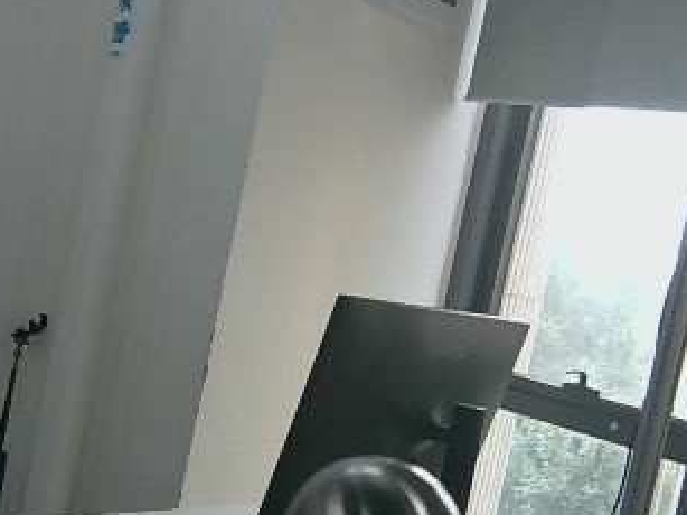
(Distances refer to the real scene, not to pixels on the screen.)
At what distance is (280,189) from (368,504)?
2568 millimetres

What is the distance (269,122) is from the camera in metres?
2.596

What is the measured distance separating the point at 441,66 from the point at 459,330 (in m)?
1.837

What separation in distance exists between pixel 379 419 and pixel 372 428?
0.015 meters

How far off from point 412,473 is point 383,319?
3.674 feet

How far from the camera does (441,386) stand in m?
1.405

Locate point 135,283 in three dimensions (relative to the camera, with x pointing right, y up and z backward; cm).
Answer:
(-54.8, -6.8, -272.0)

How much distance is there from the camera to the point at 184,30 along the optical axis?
8.847 feet

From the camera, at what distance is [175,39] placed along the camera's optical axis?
270.8cm

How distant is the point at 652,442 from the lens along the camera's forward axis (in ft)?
4.768

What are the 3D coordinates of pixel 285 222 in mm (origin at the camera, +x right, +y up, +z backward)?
(-151, 89, -2701)

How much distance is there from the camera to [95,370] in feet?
9.065

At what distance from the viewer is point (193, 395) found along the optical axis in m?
2.574

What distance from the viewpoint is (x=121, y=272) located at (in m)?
2.751

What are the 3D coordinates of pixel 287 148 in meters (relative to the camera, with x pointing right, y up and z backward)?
(-0.143, 0.275, -2.664)

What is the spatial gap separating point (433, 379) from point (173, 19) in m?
1.645

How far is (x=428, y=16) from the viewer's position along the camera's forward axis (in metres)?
3.006
